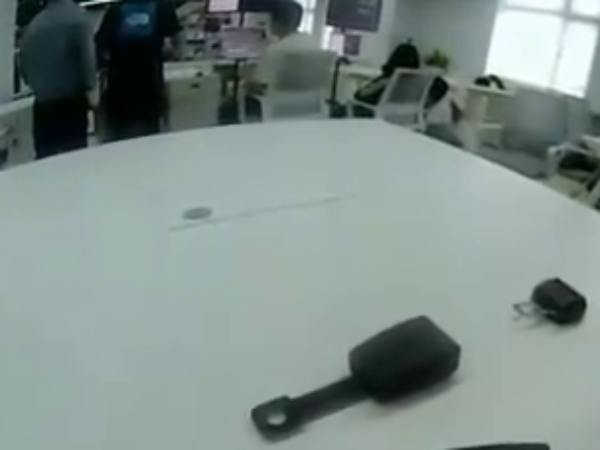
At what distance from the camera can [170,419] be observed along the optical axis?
258 mm

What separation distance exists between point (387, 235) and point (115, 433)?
38.8 centimetres

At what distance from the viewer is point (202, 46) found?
321.3cm

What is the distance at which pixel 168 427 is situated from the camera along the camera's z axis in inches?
9.92

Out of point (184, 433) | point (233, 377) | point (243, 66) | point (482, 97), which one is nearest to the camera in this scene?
point (184, 433)

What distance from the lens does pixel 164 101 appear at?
2450 mm

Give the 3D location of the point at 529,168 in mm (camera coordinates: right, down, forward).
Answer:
(1485, -412, 2442)

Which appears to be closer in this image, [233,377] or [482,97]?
[233,377]

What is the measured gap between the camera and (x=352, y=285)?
16.35 inches

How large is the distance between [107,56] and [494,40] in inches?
187.83

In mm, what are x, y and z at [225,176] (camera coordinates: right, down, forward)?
(-129, -84, 713)

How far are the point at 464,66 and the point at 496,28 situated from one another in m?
0.728

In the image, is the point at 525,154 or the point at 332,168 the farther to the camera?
the point at 525,154

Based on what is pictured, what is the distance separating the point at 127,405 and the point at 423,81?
3.167 metres

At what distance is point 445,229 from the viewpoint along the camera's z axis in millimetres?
546

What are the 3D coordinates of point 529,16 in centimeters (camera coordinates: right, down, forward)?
(272.1, -282.9, 433.0)

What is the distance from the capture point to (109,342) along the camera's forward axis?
0.328m

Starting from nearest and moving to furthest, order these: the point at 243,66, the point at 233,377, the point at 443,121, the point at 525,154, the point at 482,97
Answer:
the point at 233,377, the point at 525,154, the point at 243,66, the point at 443,121, the point at 482,97

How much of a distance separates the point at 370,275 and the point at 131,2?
98.68 inches

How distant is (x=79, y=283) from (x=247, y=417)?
264 mm

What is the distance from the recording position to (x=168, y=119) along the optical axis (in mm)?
2556

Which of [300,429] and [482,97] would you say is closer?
[300,429]

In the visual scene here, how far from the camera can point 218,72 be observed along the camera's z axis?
292.3cm
